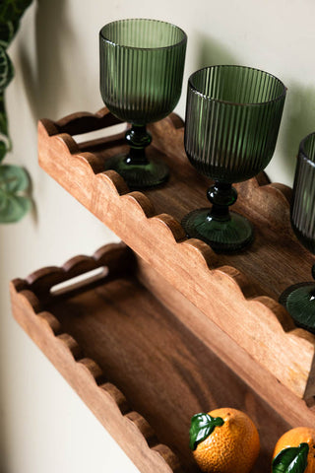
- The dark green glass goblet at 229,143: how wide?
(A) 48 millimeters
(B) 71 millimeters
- B
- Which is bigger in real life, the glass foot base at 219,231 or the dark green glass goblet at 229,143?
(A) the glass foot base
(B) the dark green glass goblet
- B
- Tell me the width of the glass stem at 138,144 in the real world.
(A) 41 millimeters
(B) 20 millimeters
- B
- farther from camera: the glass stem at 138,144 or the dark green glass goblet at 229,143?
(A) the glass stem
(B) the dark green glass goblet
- A
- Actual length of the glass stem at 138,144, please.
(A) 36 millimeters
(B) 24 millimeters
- A
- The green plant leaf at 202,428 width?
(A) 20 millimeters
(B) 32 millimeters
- A
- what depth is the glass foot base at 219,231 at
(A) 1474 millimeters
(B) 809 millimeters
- B
